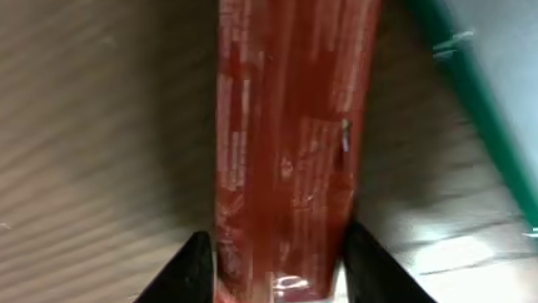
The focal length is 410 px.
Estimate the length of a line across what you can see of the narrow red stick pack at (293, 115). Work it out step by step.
Physical size ≈ 2.9 cm
Edge pixels: (216, 111), (363, 119)
Size in the image = √((363 − 216)² + (119 − 111)²) = 147 px
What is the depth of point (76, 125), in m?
0.10
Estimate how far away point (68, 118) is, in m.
0.10
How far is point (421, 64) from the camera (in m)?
0.08
